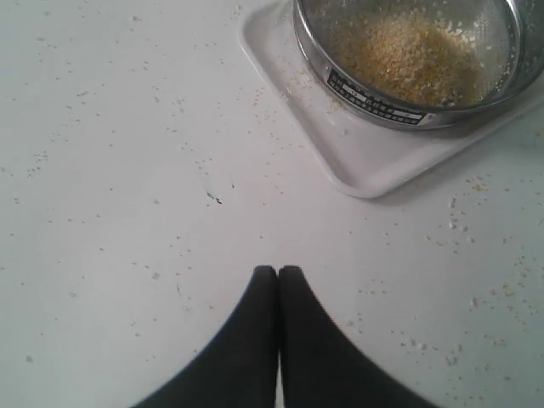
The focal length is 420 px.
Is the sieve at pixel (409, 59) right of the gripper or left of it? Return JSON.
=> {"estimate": "right"}
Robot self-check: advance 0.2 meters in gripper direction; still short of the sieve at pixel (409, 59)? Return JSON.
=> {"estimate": true}
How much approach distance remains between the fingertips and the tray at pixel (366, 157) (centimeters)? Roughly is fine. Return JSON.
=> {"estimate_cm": 21}
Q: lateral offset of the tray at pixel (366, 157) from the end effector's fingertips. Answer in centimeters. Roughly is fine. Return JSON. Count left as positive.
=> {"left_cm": -7}
